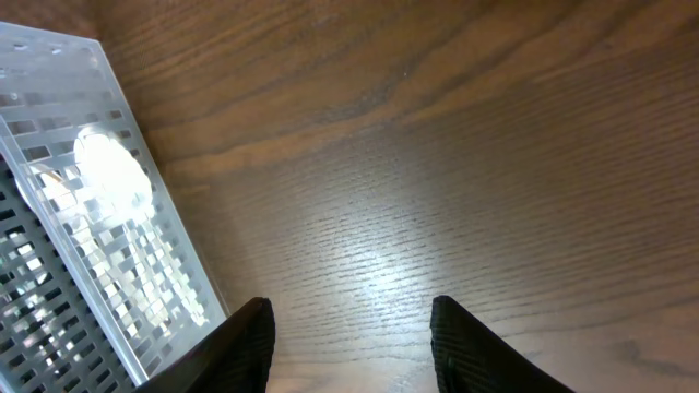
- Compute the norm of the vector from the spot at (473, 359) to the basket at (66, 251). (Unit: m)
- 0.216 metres.
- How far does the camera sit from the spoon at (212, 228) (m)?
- This image doesn't seem to have a spoon in it.
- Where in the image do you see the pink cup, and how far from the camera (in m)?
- No pink cup in view, so I can't say.
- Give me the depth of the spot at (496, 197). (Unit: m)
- 0.216 metres.
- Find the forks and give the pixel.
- The camera can't see the forks from here.
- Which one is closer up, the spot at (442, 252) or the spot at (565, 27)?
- The spot at (565, 27).
